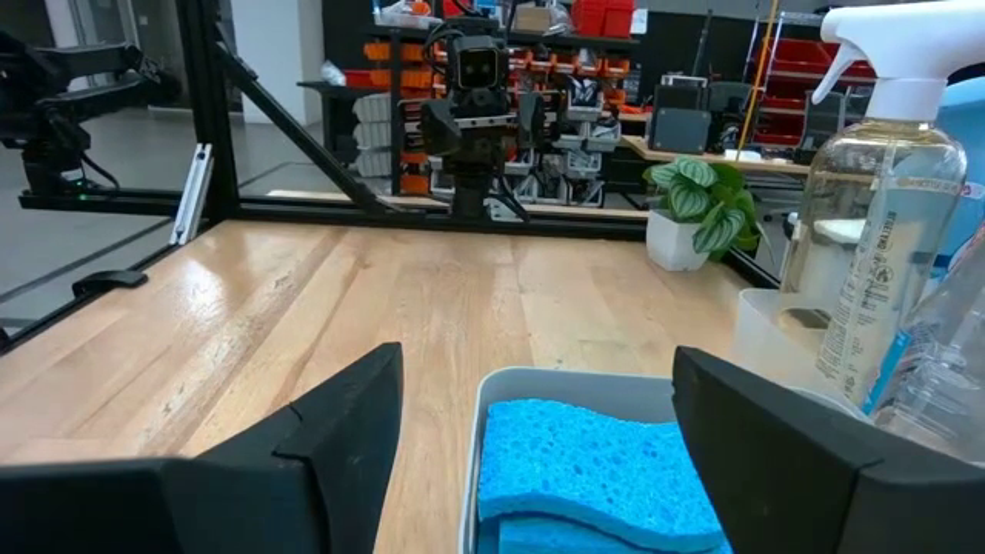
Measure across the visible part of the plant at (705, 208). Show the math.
Real span ≈ 12.2 cm
Edge pixels: (689, 159), (720, 254)
Span in the image = √((720 − 689)² + (254 − 159)²) = 100 px
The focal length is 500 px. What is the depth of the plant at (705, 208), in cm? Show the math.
Distance from the camera = focal length × real span ÷ span in the image = 500 × 12.2 ÷ 100 = 61.0 cm
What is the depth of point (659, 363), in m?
0.443
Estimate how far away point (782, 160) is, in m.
2.198
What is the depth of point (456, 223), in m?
0.752
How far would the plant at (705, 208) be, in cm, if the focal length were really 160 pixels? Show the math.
Distance from the camera = focal length × real span ÷ span in the image = 160 × 12.2 ÷ 100 = 19.5 cm
